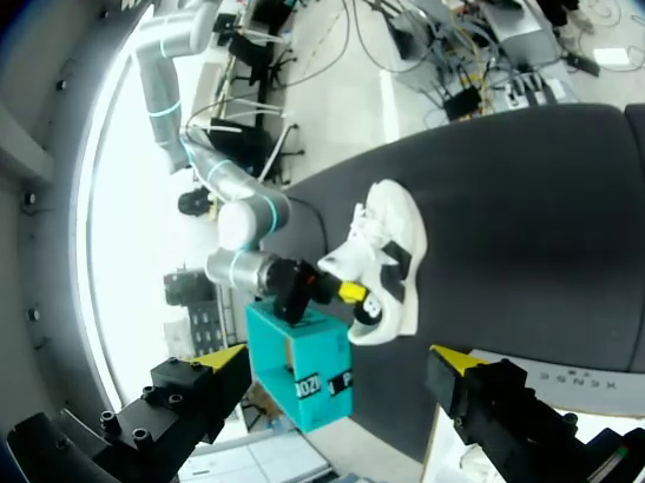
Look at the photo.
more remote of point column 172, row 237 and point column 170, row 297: point column 172, row 237
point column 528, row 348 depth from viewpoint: 0.23 m
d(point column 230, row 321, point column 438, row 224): 3.32 m
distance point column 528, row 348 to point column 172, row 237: 3.37 m
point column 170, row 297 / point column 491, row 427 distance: 2.98 m
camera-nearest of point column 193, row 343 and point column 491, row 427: point column 491, row 427
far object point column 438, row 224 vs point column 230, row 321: point column 230, row 321
